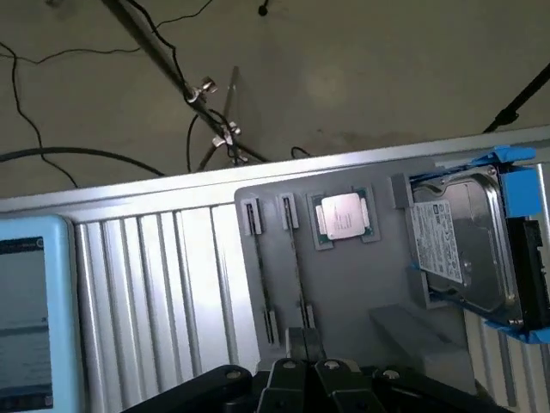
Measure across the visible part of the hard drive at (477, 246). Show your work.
True span ~ 10.0 cm
Edge pixels: (468, 169), (486, 318)
Span in the image = sqrt((486 - 468)**2 + (318 - 169)**2) = 150 px
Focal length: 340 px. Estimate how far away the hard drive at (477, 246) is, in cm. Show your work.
Depth = focal length * true span / span in the image = 340 * 10.0 / 150 = 22.7 cm
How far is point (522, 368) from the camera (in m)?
0.345
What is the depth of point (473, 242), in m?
0.222
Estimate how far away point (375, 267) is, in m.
0.343
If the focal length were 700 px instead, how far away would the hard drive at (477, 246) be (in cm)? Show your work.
Depth = focal length * true span / span in the image = 700 * 10.0 / 150 = 46.7 cm
